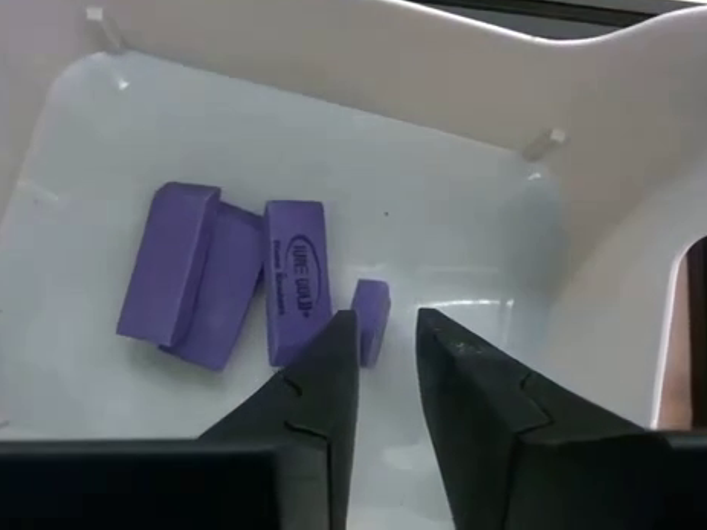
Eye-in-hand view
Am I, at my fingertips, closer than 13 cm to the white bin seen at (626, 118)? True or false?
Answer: True
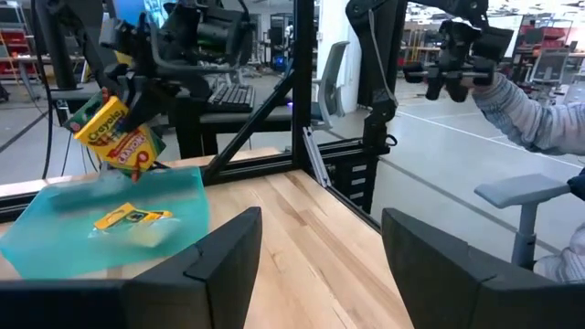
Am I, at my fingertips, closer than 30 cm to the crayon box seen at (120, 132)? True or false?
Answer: False
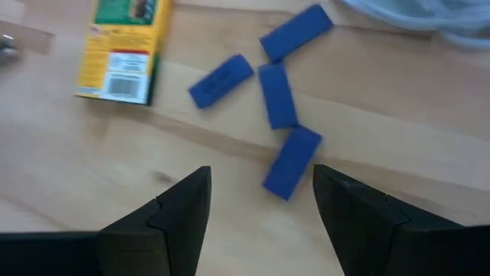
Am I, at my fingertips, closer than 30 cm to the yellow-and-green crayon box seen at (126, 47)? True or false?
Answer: True
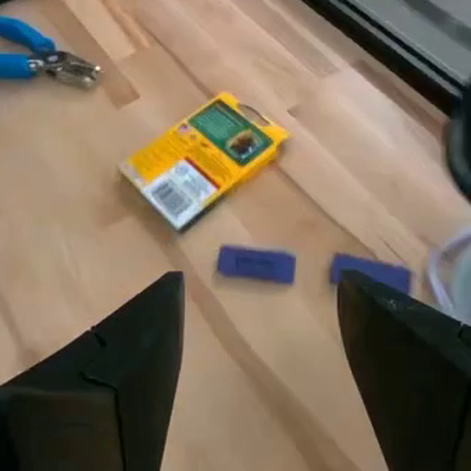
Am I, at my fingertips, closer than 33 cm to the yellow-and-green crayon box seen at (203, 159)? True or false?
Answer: True
